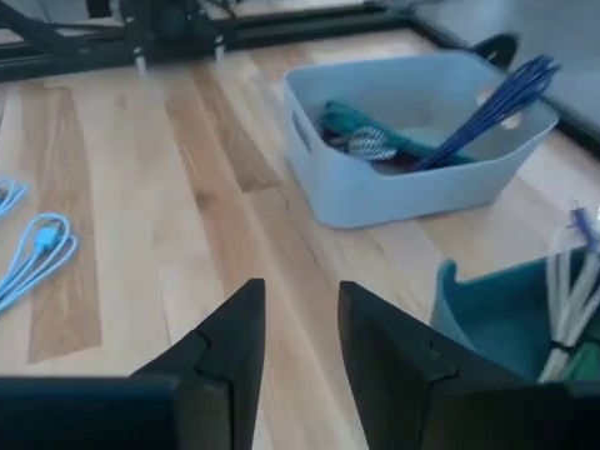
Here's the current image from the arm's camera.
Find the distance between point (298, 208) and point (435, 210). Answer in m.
0.117 meters
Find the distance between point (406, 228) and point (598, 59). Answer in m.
0.442 meters
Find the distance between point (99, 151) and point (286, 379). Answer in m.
0.294 meters
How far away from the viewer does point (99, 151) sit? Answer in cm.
39.3 centimeters
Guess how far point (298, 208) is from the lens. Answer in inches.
13.9 inches
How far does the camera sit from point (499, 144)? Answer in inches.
14.7 inches
